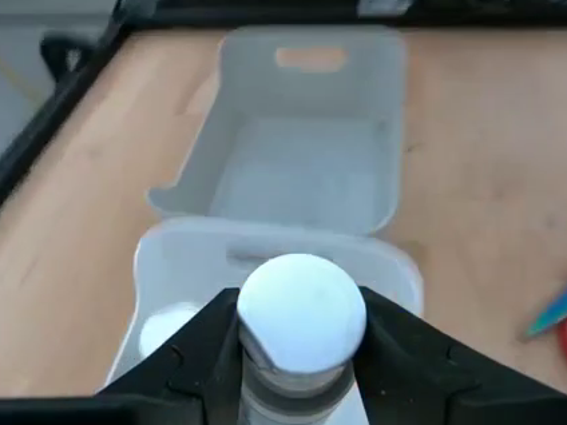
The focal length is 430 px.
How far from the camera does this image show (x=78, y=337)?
10.72 inches

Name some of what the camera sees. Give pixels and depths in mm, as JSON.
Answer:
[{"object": "white cap", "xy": [282, 374], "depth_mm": 81}, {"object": "small white-capped bottle", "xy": [301, 314], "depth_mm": 86}]

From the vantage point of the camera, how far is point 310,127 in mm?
383

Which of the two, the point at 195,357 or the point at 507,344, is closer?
the point at 195,357

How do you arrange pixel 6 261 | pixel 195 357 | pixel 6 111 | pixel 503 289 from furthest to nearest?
1. pixel 6 111
2. pixel 6 261
3. pixel 503 289
4. pixel 195 357

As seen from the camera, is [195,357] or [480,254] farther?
[480,254]

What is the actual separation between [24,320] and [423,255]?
0.903 feet

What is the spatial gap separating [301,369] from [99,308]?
246mm

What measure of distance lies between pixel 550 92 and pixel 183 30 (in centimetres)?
39.2

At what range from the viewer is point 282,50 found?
35.5 centimetres

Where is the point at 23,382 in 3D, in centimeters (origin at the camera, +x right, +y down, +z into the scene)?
(-16.3, 10.7, 25.4)

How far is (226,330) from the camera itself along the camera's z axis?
79 mm

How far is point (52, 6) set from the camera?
8.644ft

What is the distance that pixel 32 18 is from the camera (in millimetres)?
2552

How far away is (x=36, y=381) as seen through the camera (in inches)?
10.02

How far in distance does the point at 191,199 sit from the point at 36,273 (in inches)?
5.23

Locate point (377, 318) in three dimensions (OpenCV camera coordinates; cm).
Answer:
(1.8, 2.1, 8.7)

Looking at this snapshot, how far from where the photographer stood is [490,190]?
1.073ft
